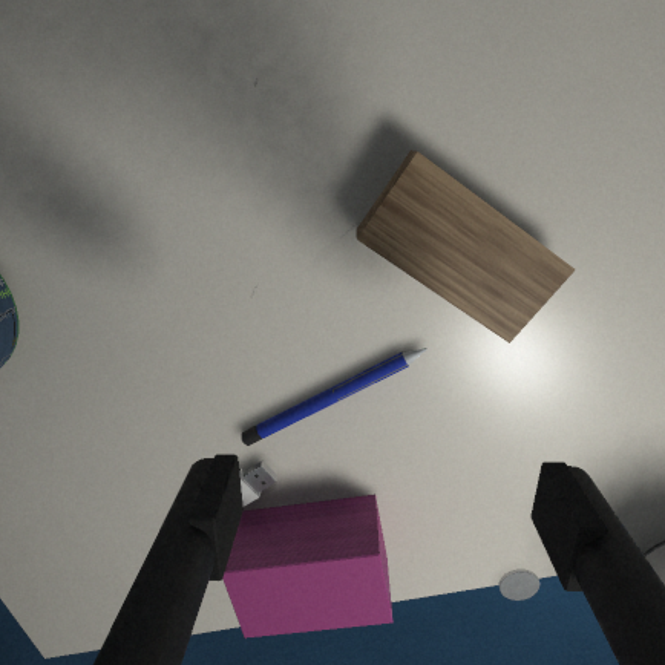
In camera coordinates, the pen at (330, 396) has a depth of 0.206 metres.
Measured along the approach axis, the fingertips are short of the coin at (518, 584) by 0.086 metres.
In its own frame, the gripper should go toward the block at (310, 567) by 0.028 metres to the left and 0.091 metres down.
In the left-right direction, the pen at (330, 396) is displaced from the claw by 0.020 metres to the left.
